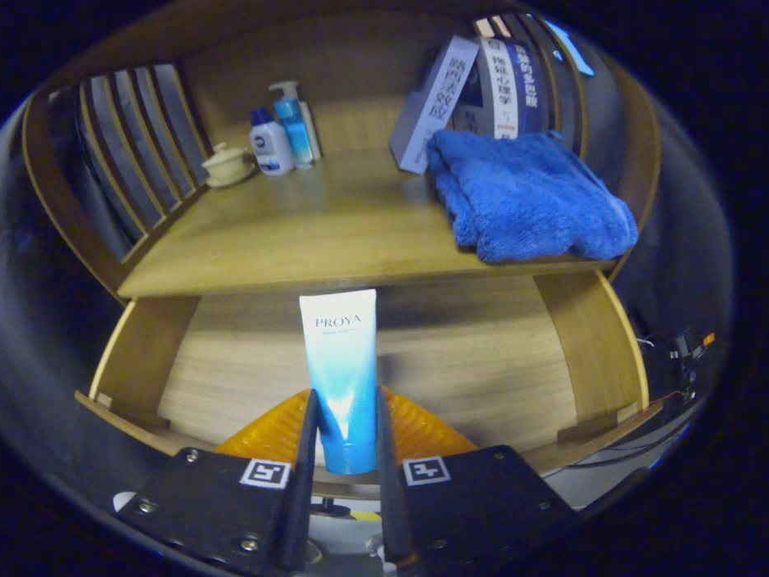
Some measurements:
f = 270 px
The camera is separated from the fluffy dark blue towel by 14.1 centimetres.
In camera coordinates, the blue cap at (260,115) has a depth of 28.6 centimetres.
The depth of the soft plastic tube is 14.0 centimetres.
Edge to edge, the soft plastic tube spans 3.5 centimetres.
As the crow flies, the blue cap at (260,115) to the fluffy dark blue towel at (533,209) is 36.7 centimetres.
